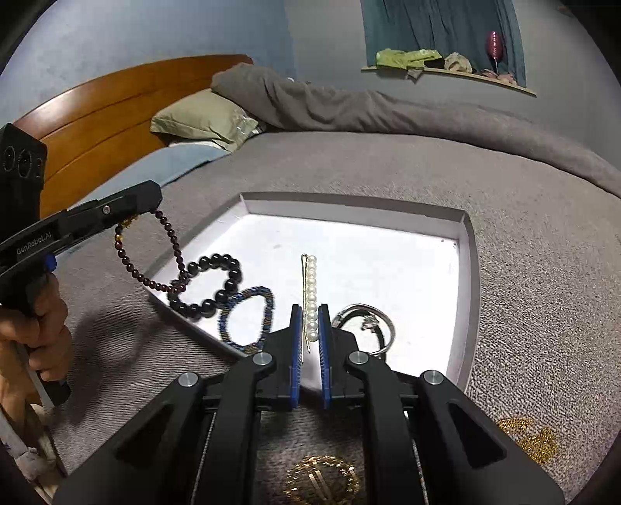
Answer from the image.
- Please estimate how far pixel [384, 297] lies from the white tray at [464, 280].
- 6.9 centimeters
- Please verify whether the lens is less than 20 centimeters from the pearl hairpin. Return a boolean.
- True
